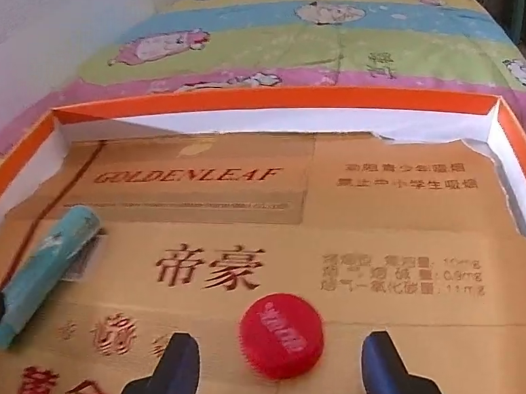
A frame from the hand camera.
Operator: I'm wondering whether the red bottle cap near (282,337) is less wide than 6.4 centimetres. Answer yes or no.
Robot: yes
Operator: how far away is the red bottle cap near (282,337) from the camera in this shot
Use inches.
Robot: 5.4 inches
